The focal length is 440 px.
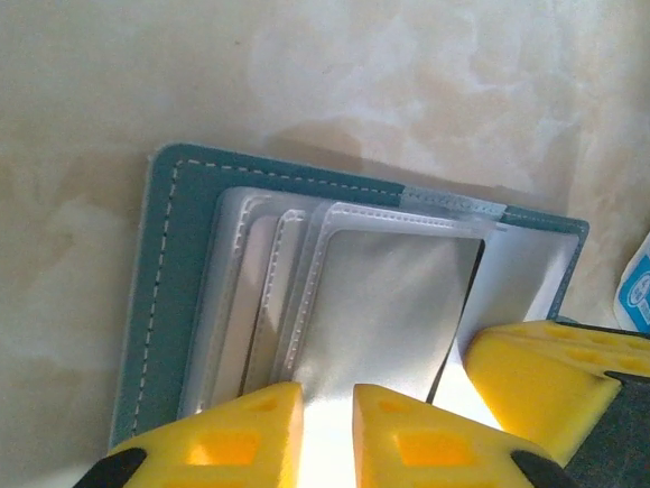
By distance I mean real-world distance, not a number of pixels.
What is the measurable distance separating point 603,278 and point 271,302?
0.19 meters

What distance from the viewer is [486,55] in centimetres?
11.4

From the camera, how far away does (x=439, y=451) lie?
7.2cm

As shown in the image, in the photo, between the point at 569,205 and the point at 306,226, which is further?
the point at 569,205

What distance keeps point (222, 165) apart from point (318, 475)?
0.08m

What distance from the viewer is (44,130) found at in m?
0.07

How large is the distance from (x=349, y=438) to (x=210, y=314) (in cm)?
5.8

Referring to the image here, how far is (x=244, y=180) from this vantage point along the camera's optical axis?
8.1cm

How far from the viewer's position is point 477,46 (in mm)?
111

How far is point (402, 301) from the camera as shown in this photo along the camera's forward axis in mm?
106

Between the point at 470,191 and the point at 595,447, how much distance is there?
0.07 meters

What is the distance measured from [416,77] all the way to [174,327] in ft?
0.25

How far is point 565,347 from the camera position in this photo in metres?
0.13

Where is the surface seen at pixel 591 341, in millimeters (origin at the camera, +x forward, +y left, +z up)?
(140, -85, -31)

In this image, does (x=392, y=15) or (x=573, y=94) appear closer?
(x=392, y=15)

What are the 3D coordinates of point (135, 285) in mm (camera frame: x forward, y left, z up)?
(77, 33, -7)

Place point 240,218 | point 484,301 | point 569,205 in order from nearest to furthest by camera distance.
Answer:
1. point 240,218
2. point 484,301
3. point 569,205

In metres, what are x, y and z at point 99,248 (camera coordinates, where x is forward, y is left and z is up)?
(0.074, 0.038, -0.001)

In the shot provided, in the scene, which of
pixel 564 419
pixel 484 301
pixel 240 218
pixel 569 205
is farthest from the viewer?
pixel 569 205

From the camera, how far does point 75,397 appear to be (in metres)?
0.08

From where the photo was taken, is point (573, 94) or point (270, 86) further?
point (573, 94)

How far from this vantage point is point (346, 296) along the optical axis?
9.4 cm
